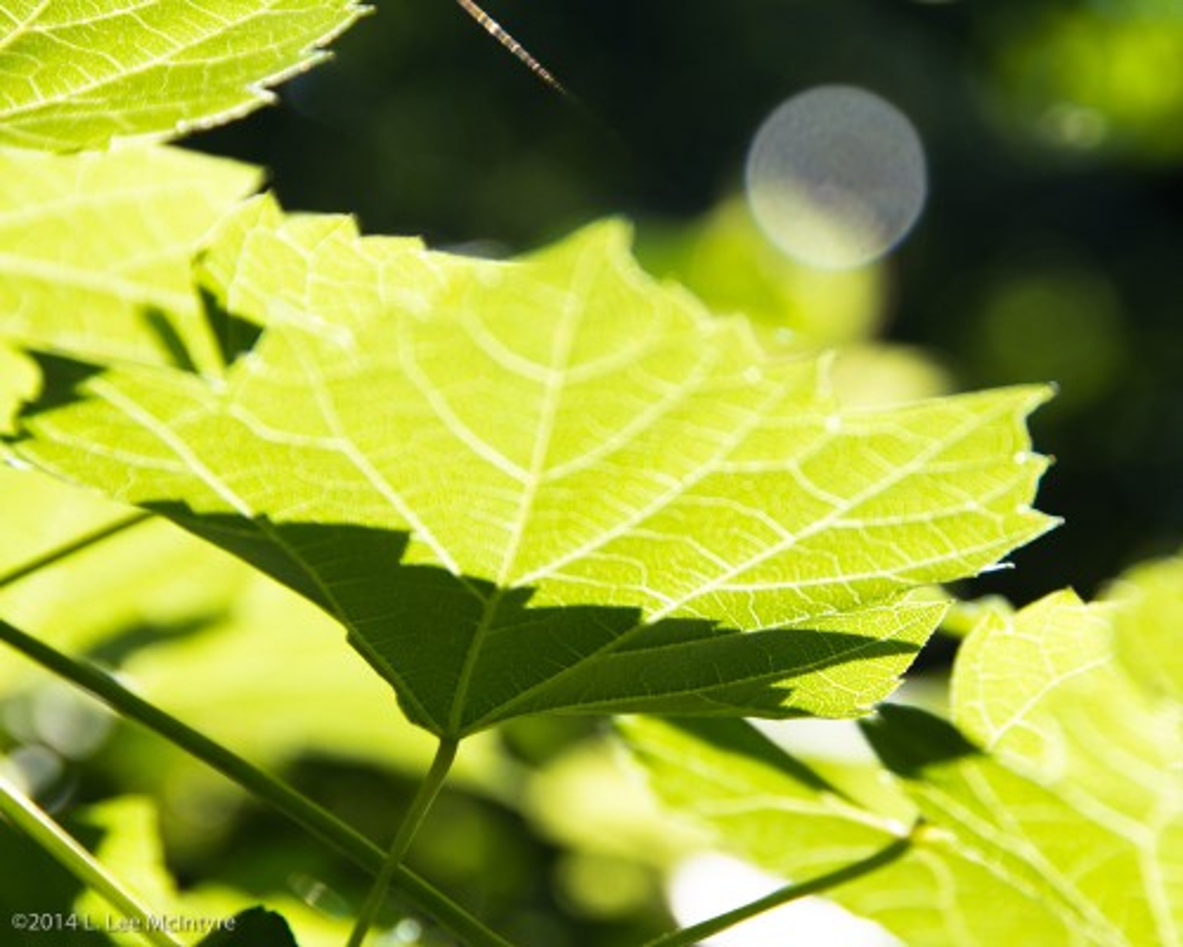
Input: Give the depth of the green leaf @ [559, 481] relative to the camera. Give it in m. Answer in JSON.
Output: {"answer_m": 0.260}
